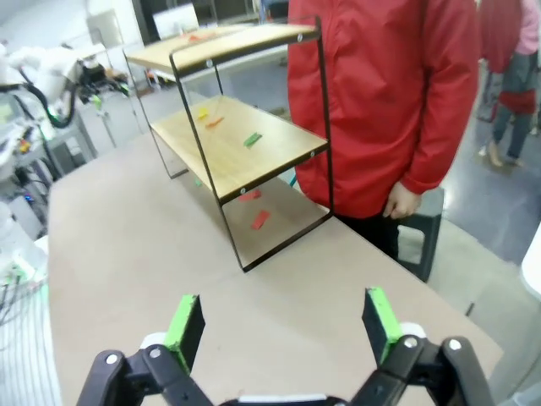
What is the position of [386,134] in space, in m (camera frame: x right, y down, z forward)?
(0.228, -0.151, 0.557)

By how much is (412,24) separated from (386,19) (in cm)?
4.9

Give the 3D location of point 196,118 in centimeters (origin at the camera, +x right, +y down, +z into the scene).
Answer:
(-16.6, -20.5, 64.4)

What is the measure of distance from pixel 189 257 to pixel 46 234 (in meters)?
2.380

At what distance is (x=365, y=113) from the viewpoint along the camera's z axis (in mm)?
541

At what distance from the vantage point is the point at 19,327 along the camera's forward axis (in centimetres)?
62.3

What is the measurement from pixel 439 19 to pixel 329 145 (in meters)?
0.305

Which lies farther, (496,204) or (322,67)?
(496,204)

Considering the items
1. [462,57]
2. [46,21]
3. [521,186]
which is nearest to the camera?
[462,57]

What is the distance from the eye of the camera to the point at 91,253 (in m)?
0.609

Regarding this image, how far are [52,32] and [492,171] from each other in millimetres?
6729

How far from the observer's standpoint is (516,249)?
126.6 cm

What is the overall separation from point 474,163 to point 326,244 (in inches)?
77.36

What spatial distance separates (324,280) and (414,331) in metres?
0.383

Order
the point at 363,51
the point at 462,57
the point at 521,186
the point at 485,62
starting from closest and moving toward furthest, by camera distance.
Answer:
1. the point at 462,57
2. the point at 363,51
3. the point at 485,62
4. the point at 521,186

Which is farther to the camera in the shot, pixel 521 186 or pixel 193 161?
pixel 521 186

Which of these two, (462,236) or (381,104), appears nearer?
(381,104)

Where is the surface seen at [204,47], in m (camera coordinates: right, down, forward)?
(-0.084, -0.208, 0.345)

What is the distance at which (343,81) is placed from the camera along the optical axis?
21.12 inches

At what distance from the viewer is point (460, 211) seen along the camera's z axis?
1551mm

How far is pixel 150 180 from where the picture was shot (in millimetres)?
794

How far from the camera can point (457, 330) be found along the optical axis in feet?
1.181

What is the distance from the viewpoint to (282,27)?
0.397 meters
